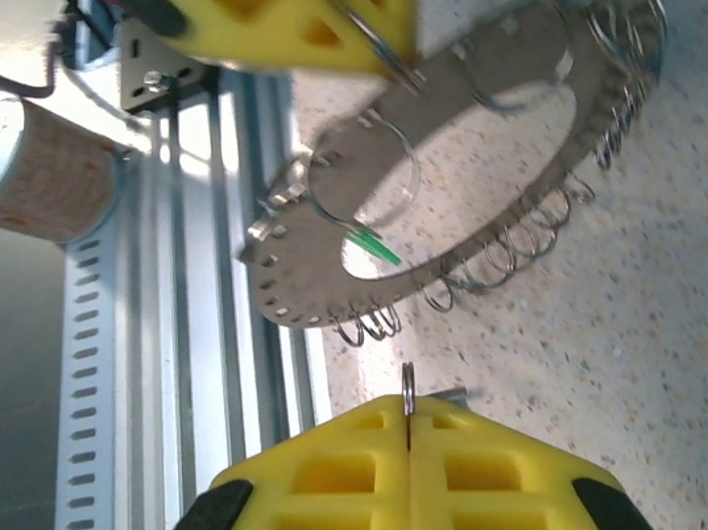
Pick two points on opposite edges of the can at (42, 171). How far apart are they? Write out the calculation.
Physical size ≈ 7.0 cm
Opposite edges: (26, 234), (57, 114)
Size in pixels = √((57 − 26)² + (234 − 114)²) = 124 px
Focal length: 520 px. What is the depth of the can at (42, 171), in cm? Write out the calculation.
Distance from the camera = focal length × physical size ÷ size in pixels = 520 × 7.0 ÷ 124 = 29.4 cm
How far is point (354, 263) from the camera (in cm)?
25.1
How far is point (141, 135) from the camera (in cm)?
32.3
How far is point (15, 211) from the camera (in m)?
0.270
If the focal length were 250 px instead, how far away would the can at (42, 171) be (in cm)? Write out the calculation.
Distance from the camera = focal length × physical size ÷ size in pixels = 250 × 7.0 ÷ 124 = 14.1 cm
